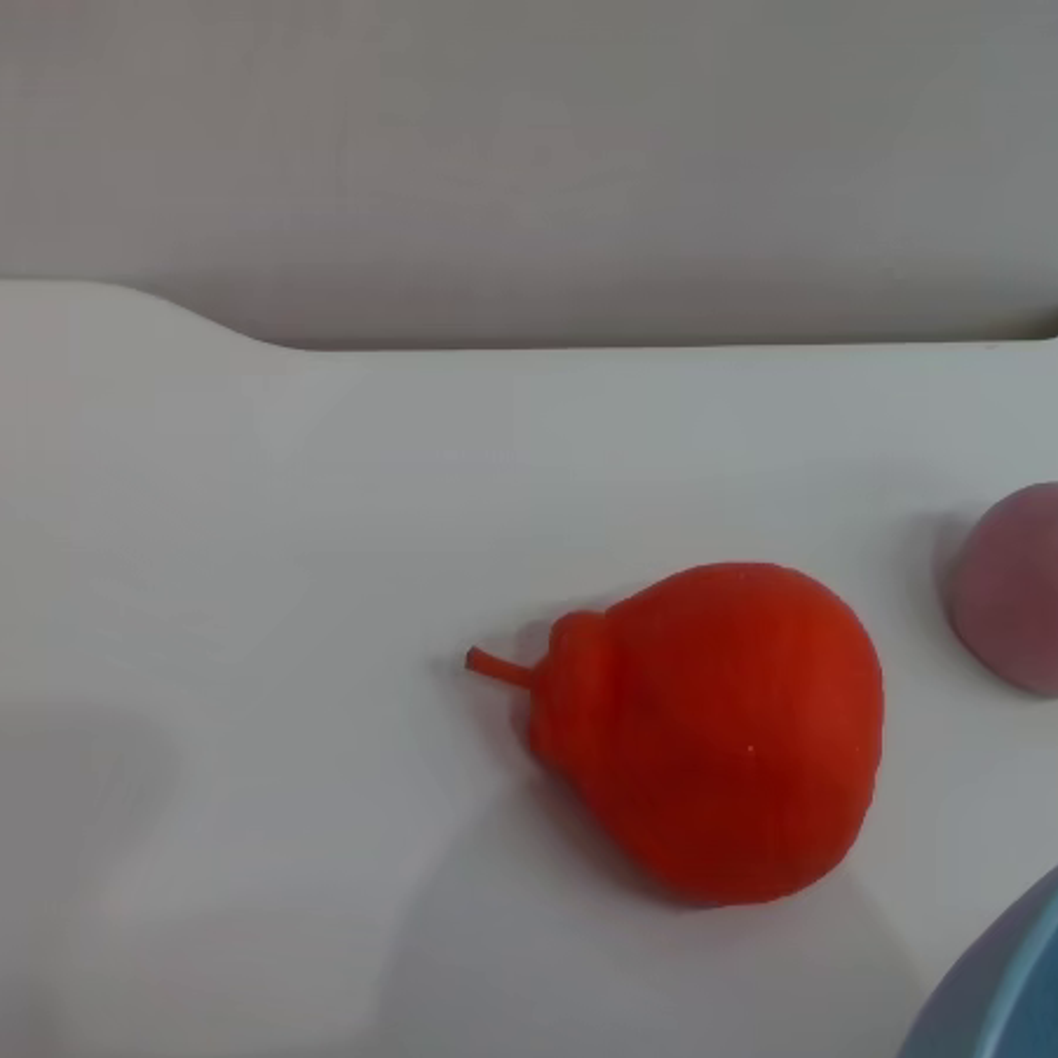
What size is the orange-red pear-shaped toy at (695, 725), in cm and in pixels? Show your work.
Physical size ≈ 7.9 cm
Endpoints: (645, 592), (762, 899)
Size in pixels = √((762 − 645)² + (899 − 592)²) = 329 px
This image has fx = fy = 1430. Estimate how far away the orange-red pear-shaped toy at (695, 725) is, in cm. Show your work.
Distance = focal length × physical size / size in pixels = 1430 × 7.9 / 329 = 34.3 cm
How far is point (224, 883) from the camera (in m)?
0.316
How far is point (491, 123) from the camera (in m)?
0.374
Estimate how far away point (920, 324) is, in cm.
54.5
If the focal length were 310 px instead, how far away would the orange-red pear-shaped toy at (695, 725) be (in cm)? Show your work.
Distance = focal length × physical size / size in pixels = 310 × 7.9 / 329 = 7.4 cm
